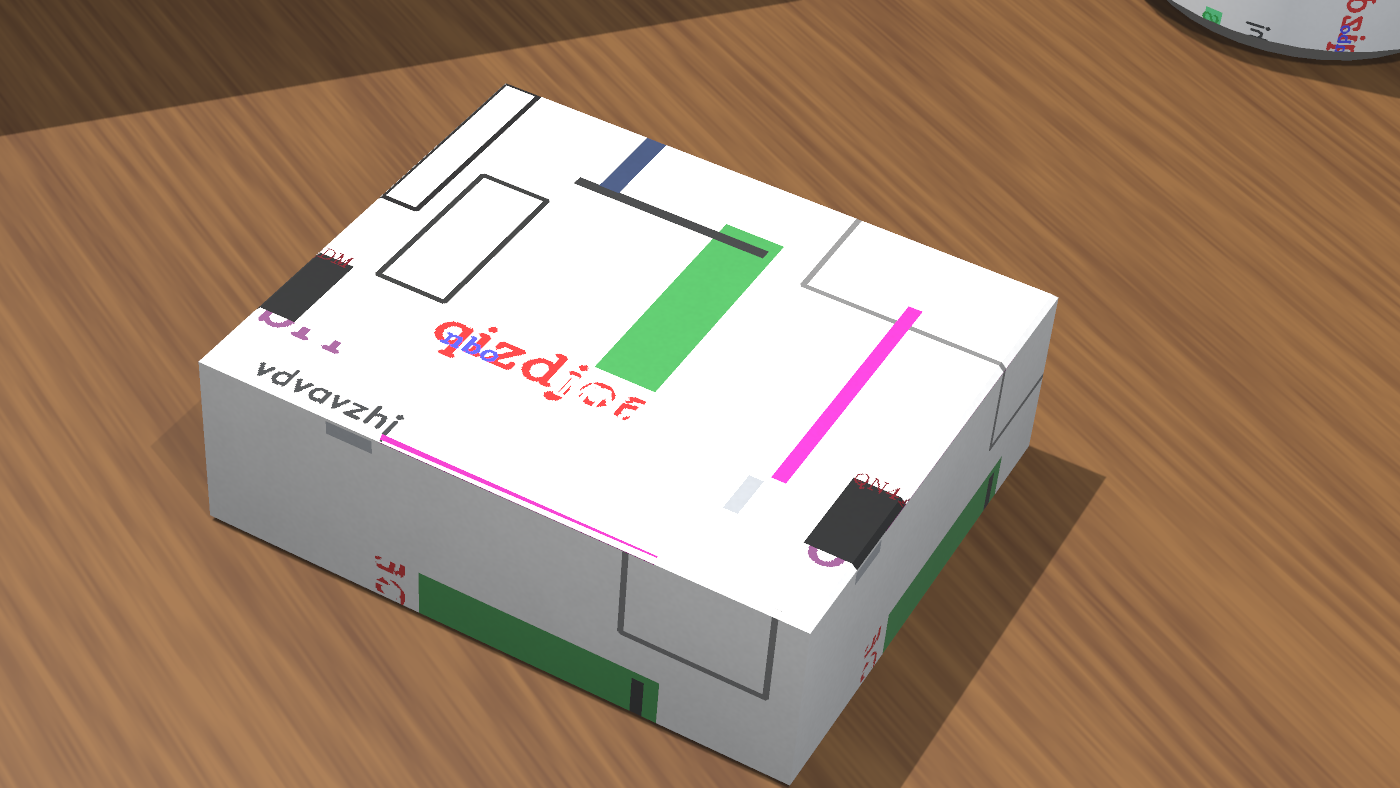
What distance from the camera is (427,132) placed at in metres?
0.459

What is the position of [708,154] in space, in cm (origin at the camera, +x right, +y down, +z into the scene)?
(0.1, -4.0, 45.9)

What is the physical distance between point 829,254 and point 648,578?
0.223ft

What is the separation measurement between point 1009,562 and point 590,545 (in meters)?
0.072

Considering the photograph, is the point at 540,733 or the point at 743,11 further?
the point at 743,11

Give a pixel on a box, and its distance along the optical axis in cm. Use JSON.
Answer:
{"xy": [630, 420], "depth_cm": 36.3}

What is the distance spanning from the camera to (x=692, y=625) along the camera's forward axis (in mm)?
348

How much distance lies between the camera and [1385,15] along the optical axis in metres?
0.480

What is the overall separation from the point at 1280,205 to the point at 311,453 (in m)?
0.181

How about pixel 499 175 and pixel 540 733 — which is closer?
pixel 540 733

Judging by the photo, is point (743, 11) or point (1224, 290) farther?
point (743, 11)

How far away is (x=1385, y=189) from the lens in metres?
0.464

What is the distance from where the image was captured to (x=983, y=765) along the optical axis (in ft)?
1.189

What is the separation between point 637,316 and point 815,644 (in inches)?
2.41

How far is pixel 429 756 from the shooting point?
35.7 cm

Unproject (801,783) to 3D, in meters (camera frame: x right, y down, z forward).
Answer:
(0.013, 0.051, 0.358)

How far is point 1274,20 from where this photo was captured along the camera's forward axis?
48.2 cm

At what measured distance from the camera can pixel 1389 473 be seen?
0.411 metres
